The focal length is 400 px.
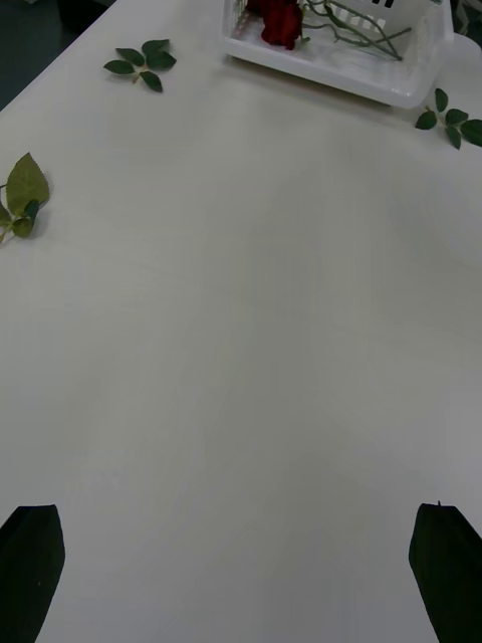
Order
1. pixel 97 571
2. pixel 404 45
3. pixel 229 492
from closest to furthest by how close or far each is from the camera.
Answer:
1. pixel 97 571
2. pixel 229 492
3. pixel 404 45

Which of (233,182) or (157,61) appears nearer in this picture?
(233,182)

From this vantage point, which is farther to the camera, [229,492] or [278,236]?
[278,236]

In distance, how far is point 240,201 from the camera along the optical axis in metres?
0.495

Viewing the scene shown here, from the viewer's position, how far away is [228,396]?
1.201 feet

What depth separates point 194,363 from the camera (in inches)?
14.83

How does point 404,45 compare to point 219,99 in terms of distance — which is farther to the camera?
point 404,45

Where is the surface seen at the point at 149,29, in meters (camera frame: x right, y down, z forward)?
(-0.153, -0.500, 0.666)

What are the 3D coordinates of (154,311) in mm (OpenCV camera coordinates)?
(-85, -10, 397)

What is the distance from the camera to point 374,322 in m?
0.436

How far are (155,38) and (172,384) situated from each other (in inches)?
24.18

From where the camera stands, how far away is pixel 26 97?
20.65 inches

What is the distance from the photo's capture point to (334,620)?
0.294 meters

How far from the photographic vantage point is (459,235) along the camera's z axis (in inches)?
21.02

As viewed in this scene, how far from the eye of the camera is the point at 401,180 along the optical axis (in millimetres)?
574

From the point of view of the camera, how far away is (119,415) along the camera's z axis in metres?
0.342

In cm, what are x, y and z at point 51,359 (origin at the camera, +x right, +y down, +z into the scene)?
(-17.0, 3.4, 35.6)

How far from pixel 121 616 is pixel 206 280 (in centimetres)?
29.9

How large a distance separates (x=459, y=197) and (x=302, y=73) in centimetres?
31.6

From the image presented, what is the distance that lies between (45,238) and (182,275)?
151mm

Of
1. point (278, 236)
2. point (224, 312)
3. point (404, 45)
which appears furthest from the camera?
point (404, 45)

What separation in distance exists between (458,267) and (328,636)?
0.429 m

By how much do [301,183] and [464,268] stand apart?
0.239 metres
